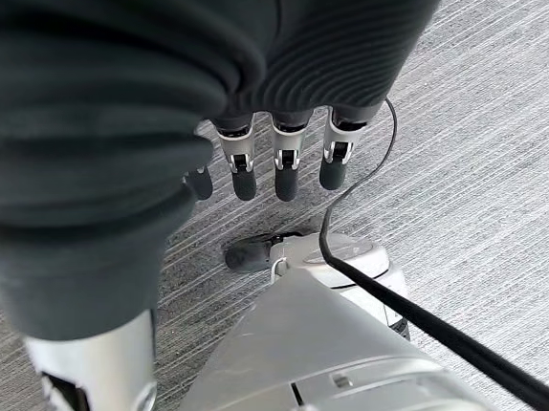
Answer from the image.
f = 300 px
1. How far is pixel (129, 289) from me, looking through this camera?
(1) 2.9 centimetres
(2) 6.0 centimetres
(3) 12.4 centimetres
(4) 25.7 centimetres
2
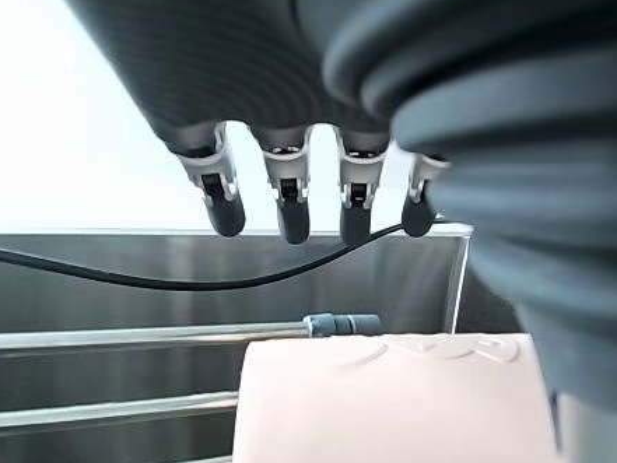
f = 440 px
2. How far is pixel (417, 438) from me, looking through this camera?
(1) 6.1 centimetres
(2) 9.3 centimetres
2
